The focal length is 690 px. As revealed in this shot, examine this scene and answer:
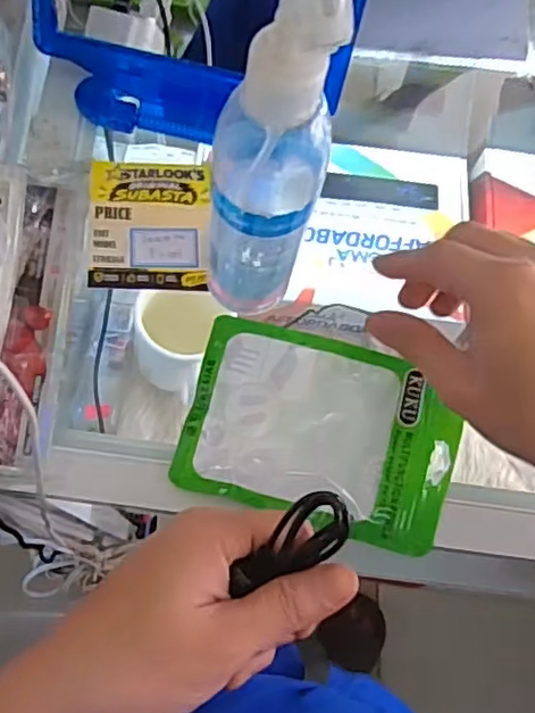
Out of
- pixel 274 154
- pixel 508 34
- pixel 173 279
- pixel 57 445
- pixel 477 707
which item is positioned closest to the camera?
pixel 274 154

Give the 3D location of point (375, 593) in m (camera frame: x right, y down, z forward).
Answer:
(0.215, 0.483, 1.375)

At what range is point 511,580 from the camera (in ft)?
3.936

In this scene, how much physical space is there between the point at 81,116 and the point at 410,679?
49.58 inches

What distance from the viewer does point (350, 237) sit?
64.7 centimetres

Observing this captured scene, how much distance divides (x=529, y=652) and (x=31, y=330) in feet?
3.978

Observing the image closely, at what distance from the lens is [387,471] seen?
365 mm

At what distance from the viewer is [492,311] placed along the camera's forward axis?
0.295m

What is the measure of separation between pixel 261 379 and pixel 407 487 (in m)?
0.097

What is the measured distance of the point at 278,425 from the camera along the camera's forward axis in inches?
14.64

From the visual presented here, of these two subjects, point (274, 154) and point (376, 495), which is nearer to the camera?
point (274, 154)

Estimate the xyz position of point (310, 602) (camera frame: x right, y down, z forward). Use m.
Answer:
(0.016, 0.096, 0.262)

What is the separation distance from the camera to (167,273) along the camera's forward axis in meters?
0.396

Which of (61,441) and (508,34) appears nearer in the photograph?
(61,441)

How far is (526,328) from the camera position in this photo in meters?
0.288

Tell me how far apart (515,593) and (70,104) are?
1102 mm

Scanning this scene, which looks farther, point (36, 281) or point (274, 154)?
point (36, 281)

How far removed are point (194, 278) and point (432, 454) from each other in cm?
16.5

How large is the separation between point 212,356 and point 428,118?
463 millimetres

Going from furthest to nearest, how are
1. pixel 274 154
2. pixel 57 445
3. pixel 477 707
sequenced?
1. pixel 477 707
2. pixel 57 445
3. pixel 274 154

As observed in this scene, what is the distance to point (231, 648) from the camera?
254mm

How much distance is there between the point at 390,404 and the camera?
379 millimetres

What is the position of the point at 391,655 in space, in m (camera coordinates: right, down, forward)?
(0.243, 0.598, 1.346)
